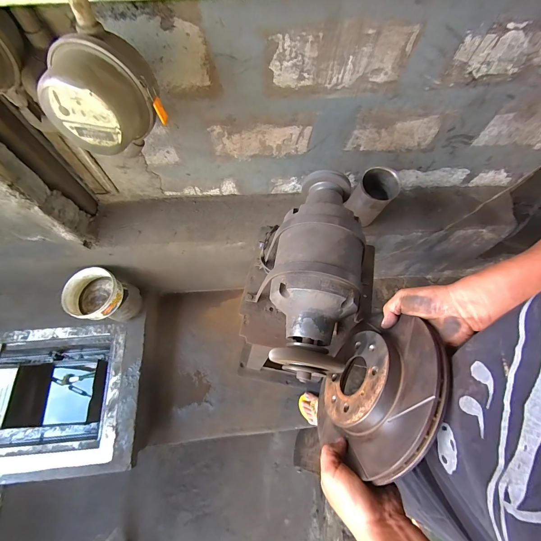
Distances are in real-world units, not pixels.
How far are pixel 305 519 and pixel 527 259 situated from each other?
79.85 inches

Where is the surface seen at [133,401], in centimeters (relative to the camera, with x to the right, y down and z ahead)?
(-55.7, 52.9, 111.7)

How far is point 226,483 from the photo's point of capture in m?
1.75

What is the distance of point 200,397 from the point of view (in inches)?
48.27

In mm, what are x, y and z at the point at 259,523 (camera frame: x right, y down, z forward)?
(-65, 1559, 1700)

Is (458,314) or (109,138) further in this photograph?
(109,138)

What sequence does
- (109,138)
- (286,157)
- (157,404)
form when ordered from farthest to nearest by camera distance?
(157,404) > (286,157) > (109,138)

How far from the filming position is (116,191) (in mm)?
952

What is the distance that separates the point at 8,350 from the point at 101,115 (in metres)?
1.34

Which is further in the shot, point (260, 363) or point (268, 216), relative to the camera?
point (260, 363)

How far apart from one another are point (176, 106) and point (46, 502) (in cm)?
245.1

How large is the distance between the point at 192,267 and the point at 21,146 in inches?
26.65

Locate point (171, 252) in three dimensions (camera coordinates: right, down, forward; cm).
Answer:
(-37.8, -6.8, 105.8)

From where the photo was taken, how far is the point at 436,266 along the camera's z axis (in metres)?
1.37

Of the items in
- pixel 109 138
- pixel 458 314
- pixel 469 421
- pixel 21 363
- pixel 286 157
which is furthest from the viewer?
pixel 21 363

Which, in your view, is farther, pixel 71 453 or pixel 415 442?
pixel 71 453

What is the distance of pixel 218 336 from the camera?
1356 millimetres

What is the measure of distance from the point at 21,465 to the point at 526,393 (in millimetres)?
1521

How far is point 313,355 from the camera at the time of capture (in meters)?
0.42

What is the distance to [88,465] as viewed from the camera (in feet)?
3.38

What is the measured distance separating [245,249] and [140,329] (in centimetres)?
60.5

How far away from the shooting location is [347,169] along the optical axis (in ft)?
3.13

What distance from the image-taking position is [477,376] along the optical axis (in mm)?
300
